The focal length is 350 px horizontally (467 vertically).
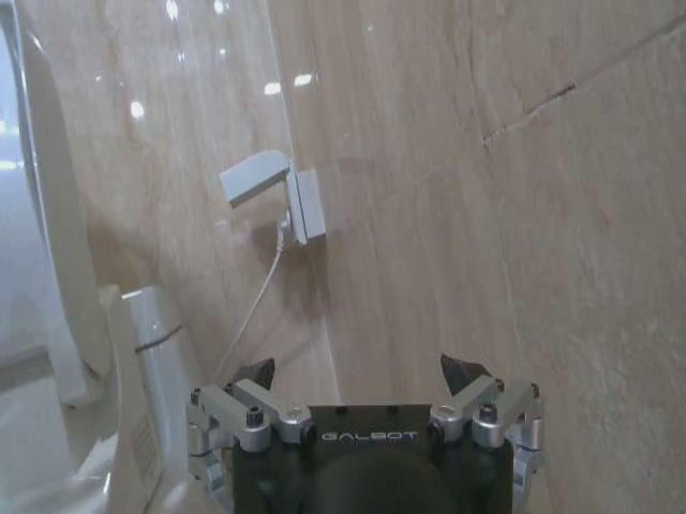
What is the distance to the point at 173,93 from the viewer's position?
0.670 m

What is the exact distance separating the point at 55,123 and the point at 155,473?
0.966 ft

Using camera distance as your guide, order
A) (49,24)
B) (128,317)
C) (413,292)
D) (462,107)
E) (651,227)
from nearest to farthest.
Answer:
1. (651,227)
2. (462,107)
3. (413,292)
4. (128,317)
5. (49,24)

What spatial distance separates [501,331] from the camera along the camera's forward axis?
9.34 inches

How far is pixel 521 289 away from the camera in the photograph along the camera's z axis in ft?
0.707

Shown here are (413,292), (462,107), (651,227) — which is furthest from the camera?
(413,292)

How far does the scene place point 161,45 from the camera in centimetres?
67.1

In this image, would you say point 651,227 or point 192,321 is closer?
point 651,227

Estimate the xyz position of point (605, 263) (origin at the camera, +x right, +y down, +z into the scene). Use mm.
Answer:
(125, 0, 164)

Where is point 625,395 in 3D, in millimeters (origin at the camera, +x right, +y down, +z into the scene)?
(135, 47, 164)

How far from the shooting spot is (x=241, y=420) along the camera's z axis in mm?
130

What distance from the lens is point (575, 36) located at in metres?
0.161

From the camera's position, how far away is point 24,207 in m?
0.271

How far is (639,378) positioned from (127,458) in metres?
0.400

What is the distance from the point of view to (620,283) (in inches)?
6.27

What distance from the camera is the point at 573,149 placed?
0.558 feet

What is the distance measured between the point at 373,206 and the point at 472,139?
6.96 inches

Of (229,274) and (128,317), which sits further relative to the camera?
(229,274)

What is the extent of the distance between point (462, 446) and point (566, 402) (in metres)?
0.108

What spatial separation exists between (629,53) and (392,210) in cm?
23.1

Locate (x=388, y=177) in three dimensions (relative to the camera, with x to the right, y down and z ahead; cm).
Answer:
(4.7, -6.7, 36.0)

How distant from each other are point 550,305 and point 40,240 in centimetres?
36.4

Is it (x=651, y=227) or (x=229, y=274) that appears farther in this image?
(x=229, y=274)
